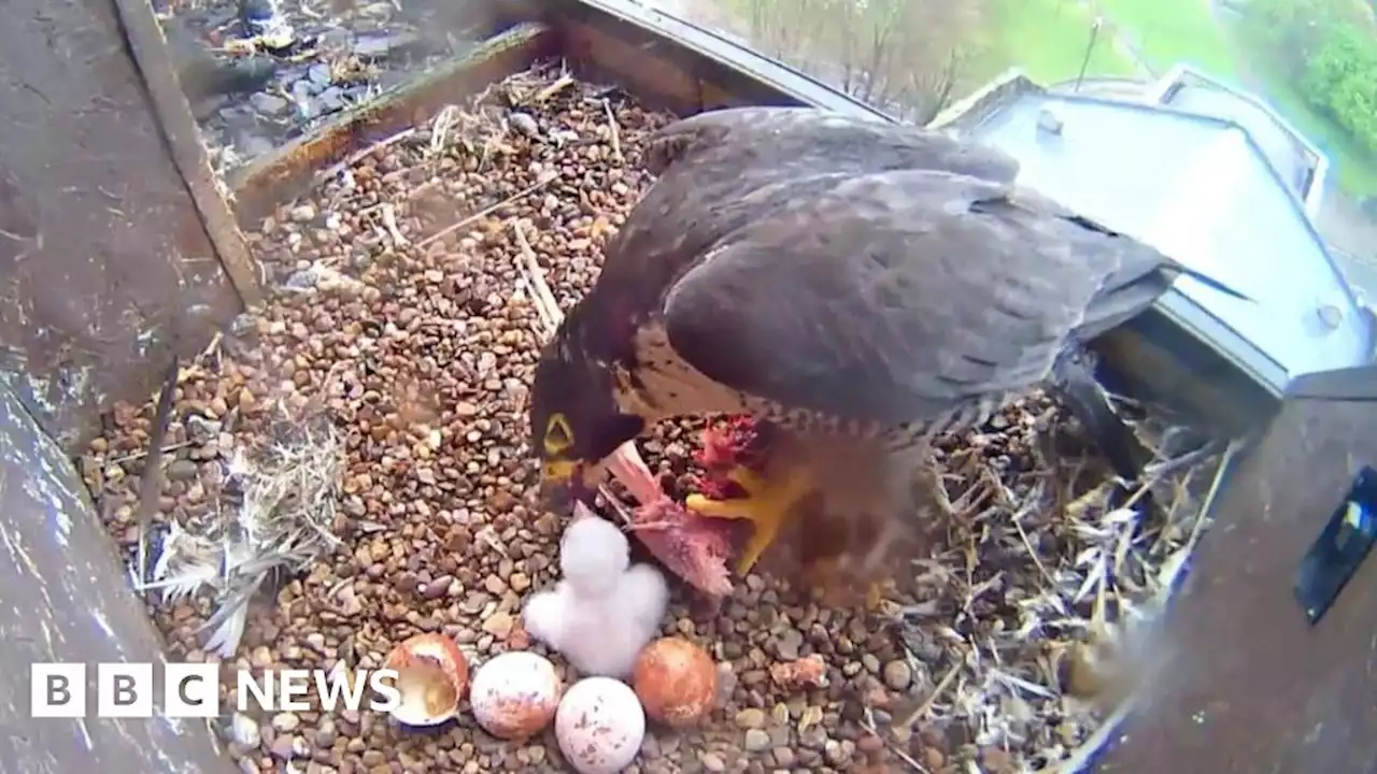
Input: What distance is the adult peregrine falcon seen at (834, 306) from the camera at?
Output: 36.3 in.
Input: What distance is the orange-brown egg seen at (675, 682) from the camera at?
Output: 37.6 in.
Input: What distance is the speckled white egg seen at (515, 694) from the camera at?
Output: 37.4 in.
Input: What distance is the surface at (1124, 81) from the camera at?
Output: 41.2 in.
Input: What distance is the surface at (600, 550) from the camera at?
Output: 37.6 in.
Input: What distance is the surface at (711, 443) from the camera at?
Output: 43.3 in.
